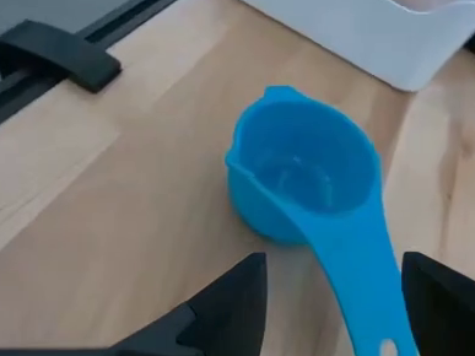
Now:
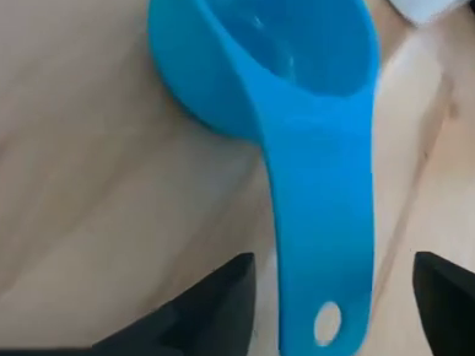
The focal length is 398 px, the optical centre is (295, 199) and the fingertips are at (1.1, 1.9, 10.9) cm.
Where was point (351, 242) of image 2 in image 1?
[388, 297]
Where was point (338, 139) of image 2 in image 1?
[361, 236]
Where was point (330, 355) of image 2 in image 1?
out of view
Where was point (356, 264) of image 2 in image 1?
[396, 310]
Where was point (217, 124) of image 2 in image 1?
[281, 239]
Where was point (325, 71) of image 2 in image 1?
[347, 181]
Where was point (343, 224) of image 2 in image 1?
[380, 288]
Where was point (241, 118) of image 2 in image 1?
[298, 239]
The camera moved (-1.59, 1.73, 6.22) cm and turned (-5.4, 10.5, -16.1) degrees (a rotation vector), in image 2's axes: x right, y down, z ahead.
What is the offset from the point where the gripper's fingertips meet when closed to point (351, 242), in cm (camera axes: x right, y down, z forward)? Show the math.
Same point in image 1: (388, 297)
Lens distortion: small
Without the rotation = (388, 297) rotated by (5.4, -10.5, 16.1) degrees = (289, 268)
Shift in x = 289 - 351 = -62 px
Pixels from centre = 289 - 295 = -6 px
Depth = (focal length * move right - pixels from centre * move ahead) / shift = (398 * (-1.59) - (-6) * 6.22) / (-62) = (-632.82 - (-37.32)) / (-62) = -595.5 / (-62) = 9.6 cm
Right of the camera = (x - centre x) * depth / focal length = (351 - 295) * 9.6 / 398 = 1.4 cm
Down from the camera = (y - centre y) * depth / focal length = (242 - 199) * 9.6 / 398 = 1.0 cm
From the fingertips = (right, down, depth) - fingertips = (1.4, 1.0, 9.6) - (1.1, 1.9, 10.9) = (0.3, -0.9, -1.3) cm
Is that point where the fingertips would close? maybe
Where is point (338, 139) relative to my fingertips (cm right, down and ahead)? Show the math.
Same point in image 1: (361, 236)
Lens distortion: small
Without the rotation = (361, 236) rotated by (5.4, -10.5, 16.1) degrees = (281, 205)
Shift in y = 205 - 139 = 66 px
Pixels from centre = 205 - 199 = 6 px
Depth = (focal length * move down - pixels from centre * move ahead) / shift = (398 * 1.73 - 6 * 6.22) / 66 = (688.54 - 37.32) / 66 = 651.22 / 66 = 9.9 cm
Right of the camera = (x - centre x) * depth / focal length = (338 - 295) * 9.9 / 398 = 1.1 cm
Down from the camera = (y - centre y) * depth / focal length = (139 - 199) * 9.9 / 398 = -1.5 cm
From the fingertips = (right, down, depth) - fingertips = (1.1, -1.5, 9.9) - (1.1, 1.9, 10.9) = (0.0, -3.4, -1.0) cm
Is that point where the fingertips would close? no
